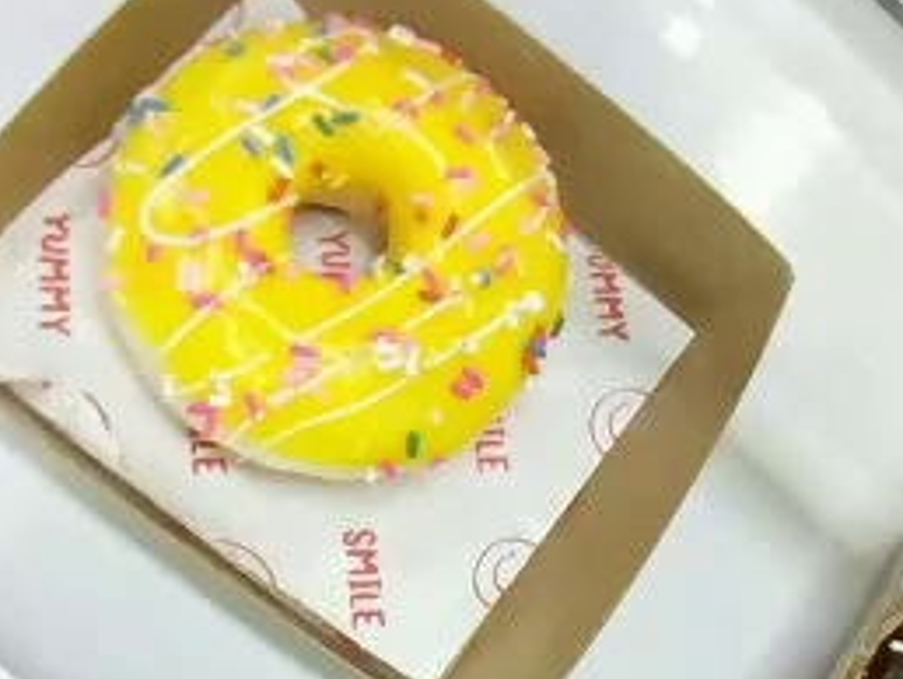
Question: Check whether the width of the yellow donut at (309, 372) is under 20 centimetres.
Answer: Yes

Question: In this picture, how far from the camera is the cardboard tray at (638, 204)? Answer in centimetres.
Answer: 26.4 centimetres

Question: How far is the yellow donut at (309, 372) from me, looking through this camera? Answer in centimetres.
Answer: 22.6 centimetres

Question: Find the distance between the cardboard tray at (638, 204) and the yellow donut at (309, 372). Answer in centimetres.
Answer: 9.1 centimetres

